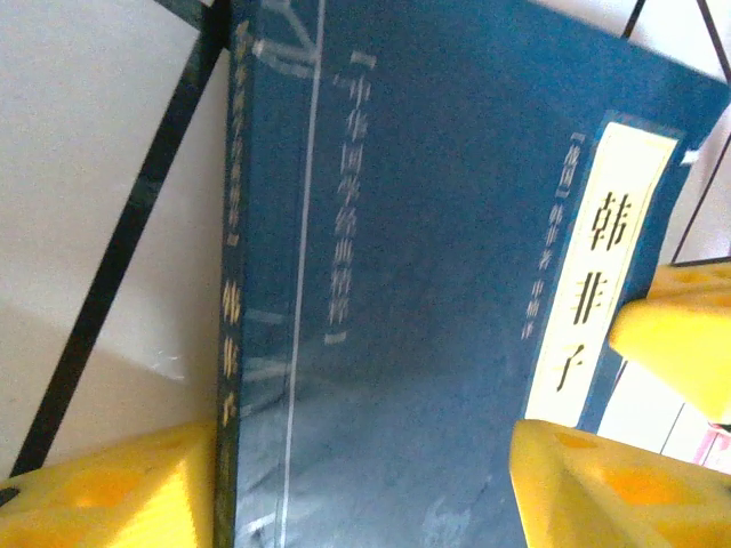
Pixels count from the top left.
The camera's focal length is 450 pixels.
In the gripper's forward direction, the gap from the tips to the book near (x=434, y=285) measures 11 mm.
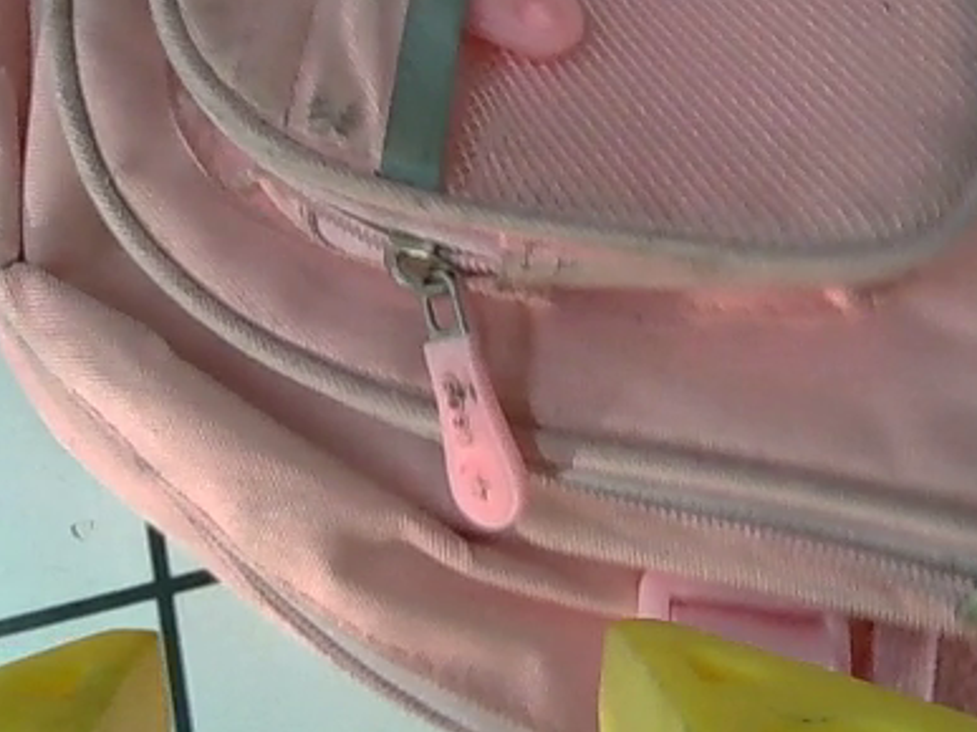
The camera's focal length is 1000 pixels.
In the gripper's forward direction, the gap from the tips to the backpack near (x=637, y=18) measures 106 mm.
